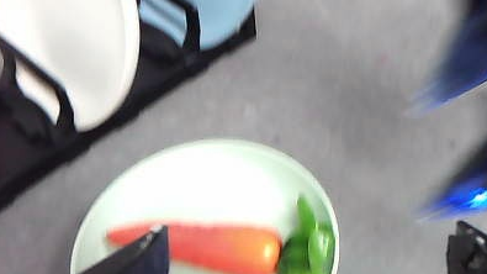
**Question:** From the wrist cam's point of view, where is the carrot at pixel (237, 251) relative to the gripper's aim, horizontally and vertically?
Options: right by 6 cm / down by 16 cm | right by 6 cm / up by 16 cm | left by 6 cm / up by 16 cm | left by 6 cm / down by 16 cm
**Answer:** left by 6 cm / down by 16 cm

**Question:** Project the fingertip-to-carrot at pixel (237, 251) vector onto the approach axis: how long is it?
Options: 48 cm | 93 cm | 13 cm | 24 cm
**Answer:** 24 cm

